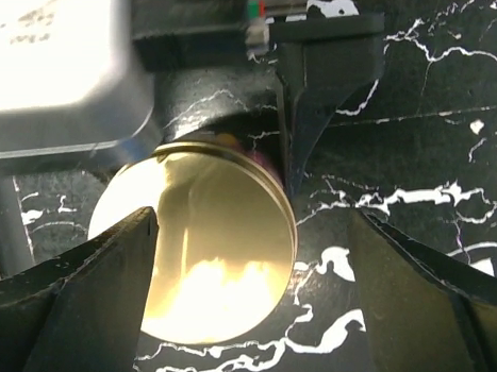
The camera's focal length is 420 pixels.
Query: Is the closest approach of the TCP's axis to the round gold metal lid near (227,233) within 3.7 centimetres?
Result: Yes.
